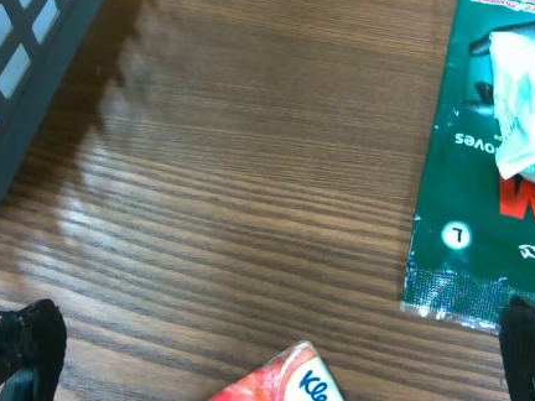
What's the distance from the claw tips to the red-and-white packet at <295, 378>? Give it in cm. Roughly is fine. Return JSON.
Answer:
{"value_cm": 10}
